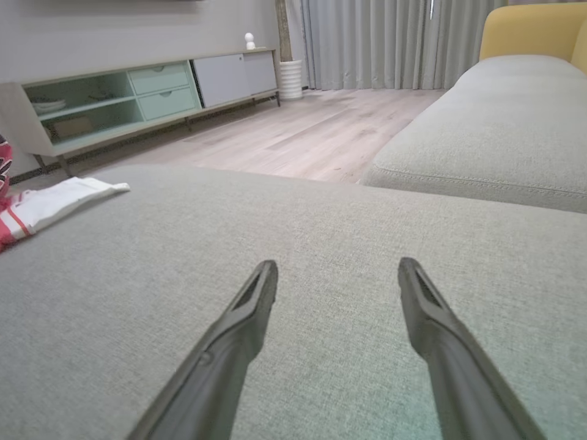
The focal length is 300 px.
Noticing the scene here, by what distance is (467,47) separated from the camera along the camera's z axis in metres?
2.80

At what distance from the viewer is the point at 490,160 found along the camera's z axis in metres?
0.44

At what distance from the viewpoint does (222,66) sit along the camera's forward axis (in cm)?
242.1

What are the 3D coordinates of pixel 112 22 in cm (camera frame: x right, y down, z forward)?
(-114.7, -126.2, 212.9)

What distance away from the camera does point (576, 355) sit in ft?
0.41

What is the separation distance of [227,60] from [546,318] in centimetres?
268.9

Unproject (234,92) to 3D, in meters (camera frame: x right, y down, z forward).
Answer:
(-0.458, -1.008, 2.553)

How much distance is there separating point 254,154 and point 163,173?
4.427ft

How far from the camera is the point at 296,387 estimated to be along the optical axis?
138 mm

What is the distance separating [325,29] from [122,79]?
243.1cm

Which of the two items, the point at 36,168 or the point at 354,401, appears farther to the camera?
the point at 36,168

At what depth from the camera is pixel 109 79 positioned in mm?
2013

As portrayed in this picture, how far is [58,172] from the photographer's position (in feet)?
6.37

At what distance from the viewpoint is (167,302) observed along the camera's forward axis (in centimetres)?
20.7

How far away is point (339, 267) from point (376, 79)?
3693 mm

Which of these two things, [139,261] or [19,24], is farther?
[19,24]

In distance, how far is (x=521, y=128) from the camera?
49.9 centimetres

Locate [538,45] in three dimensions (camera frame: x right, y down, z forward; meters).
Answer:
(1.634, -1.184, 1.869)

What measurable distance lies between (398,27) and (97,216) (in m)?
3.58

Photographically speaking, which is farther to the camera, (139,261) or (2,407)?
(139,261)

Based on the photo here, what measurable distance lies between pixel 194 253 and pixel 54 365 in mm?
109

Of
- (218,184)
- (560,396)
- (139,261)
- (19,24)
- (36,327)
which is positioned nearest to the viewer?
(560,396)

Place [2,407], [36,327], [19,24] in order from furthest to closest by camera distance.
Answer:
[19,24]
[36,327]
[2,407]
